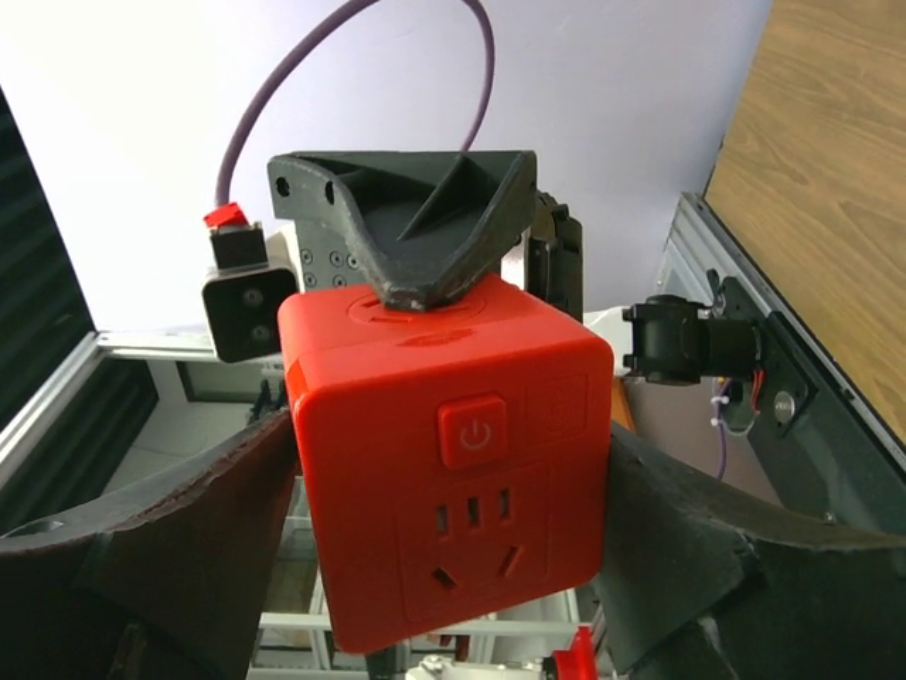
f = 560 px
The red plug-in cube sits 97 millimeters from the camera.
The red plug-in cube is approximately 58 millimeters in width.
